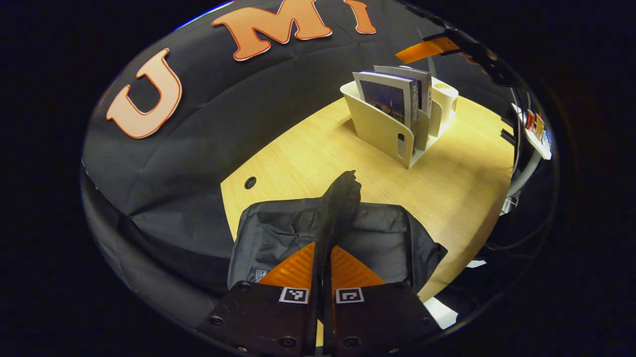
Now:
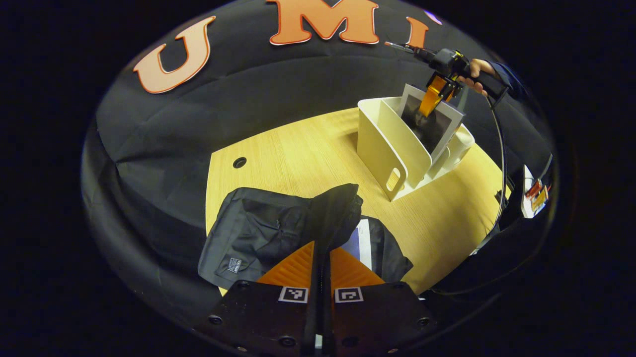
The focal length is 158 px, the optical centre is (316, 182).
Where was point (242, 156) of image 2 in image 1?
[251, 176]
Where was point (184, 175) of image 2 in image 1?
[201, 211]
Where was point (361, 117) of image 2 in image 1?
[349, 102]
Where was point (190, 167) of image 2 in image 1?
[204, 202]
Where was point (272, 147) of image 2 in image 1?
[276, 158]
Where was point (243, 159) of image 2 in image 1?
[253, 179]
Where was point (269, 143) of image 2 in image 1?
[272, 155]
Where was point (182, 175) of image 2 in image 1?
[200, 212]
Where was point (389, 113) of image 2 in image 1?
hidden
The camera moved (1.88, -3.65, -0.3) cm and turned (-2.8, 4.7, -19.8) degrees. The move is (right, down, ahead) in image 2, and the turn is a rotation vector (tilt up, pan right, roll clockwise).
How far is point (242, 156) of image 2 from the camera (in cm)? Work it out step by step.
Match in image 1: (251, 176)
Lens distortion: too large to triangulate
Depth by eye ≈ 57.0 cm
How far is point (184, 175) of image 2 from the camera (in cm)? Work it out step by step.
Match in image 1: (201, 211)
Lens distortion: too large to triangulate
Depth by eye ≈ 60.0 cm
